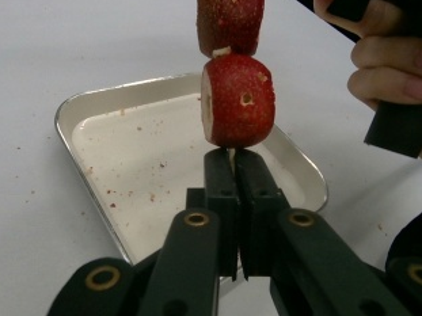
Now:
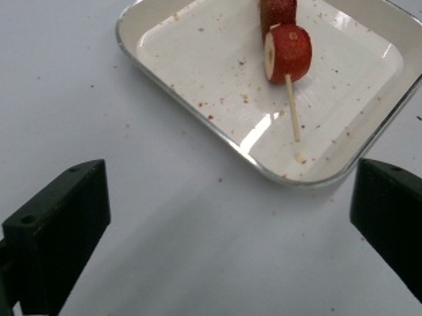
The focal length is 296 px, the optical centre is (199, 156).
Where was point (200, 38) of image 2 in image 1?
[135, 135]
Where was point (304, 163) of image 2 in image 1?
hidden
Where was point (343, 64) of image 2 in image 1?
hidden
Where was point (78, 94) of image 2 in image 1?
[1, 151]
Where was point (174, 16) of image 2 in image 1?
[121, 112]
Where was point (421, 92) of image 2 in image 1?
hidden
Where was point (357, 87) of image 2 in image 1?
hidden
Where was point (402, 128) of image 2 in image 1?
hidden
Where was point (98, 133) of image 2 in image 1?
[0, 192]
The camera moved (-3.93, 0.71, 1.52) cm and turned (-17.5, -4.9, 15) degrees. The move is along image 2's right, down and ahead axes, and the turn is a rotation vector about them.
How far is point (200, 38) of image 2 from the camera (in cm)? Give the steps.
Match in image 1: (135, 135)
Lens distortion: small
Without the rotation = (135, 135) rotated by (17.5, 4.9, -15) degrees = (142, 57)
Shift in x = 142 - 200 = -58 px
Pixels from centre = 142 - 199 = -57 px
Depth = (focal length × move right - pixels from centre × move ahead) / shift = (296 × (-3.93) - (-57) × 1.52) / (-58) = (-1163.28 - (-86.64)) / (-58) = -1076.64 / (-58) = 18.6 cm
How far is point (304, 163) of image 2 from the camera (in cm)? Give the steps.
Match in image 1: hidden, so can't triangulate
Depth ≈ 15.3 cm
